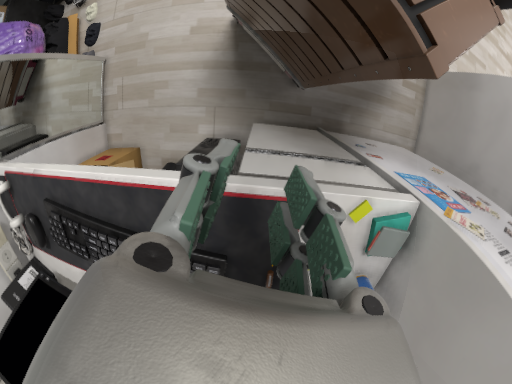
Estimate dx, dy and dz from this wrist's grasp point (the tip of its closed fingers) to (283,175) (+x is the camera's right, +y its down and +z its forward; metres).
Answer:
(0.048, -0.032, 0.224)

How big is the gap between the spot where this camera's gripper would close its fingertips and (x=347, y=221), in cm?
22.6

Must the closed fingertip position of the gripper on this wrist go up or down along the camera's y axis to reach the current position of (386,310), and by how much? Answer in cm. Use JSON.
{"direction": "down", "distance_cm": 3.0}

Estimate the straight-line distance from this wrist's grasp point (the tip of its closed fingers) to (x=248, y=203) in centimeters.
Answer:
15.5

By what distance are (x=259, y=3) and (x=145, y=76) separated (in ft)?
2.565

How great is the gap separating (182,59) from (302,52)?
2.247ft

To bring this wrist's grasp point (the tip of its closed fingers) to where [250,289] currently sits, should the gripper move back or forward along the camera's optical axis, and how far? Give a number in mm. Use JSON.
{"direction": "back", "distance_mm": 86}

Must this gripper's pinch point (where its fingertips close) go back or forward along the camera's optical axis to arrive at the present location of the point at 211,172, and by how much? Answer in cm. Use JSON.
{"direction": "back", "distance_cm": 4.7}

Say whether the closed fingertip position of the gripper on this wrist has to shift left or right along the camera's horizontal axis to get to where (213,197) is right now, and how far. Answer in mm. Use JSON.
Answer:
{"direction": "left", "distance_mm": 19}

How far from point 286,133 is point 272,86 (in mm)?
309

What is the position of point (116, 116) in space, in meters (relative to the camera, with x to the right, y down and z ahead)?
(-0.809, -0.438, 0.948)

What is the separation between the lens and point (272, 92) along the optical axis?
905 millimetres

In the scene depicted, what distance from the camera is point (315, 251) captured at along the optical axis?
0.081 metres

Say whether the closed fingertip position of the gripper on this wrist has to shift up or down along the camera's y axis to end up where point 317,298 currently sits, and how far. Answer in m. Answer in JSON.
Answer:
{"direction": "down", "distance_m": 0.024}

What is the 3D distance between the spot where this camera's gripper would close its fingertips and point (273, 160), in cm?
30.8

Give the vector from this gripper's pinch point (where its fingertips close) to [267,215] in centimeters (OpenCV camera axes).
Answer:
(1.7, 3.0, 16.2)

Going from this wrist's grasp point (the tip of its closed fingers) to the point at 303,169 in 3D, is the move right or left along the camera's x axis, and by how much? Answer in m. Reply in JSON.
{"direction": "right", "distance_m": 0.031}

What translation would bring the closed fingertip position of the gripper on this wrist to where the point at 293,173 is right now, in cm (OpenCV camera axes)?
(2.6, -1.6, 0.6)

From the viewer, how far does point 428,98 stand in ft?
2.644

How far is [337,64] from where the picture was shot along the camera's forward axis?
329 millimetres
